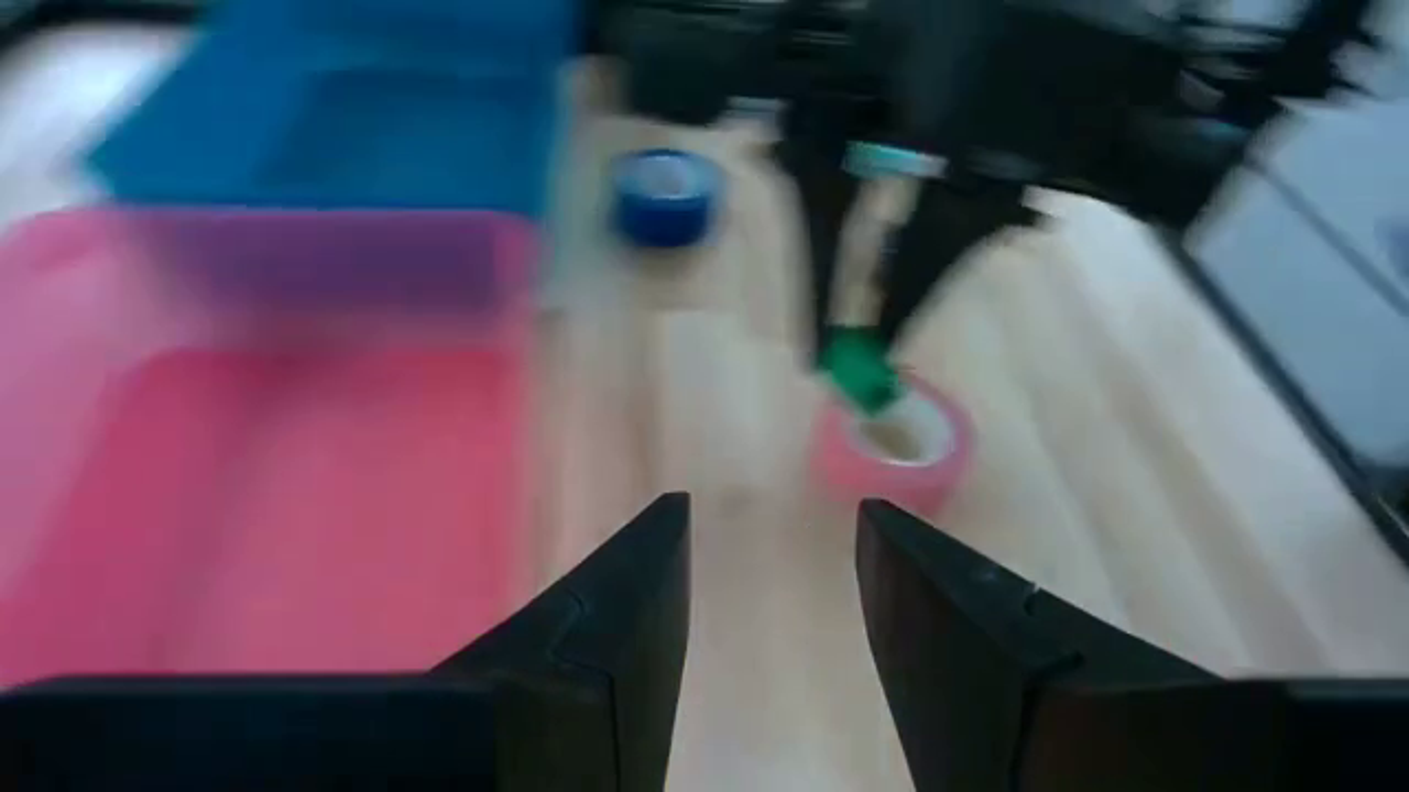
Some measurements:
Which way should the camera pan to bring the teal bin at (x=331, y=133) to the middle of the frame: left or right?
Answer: Left.
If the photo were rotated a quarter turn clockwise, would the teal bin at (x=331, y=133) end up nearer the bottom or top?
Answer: Top.
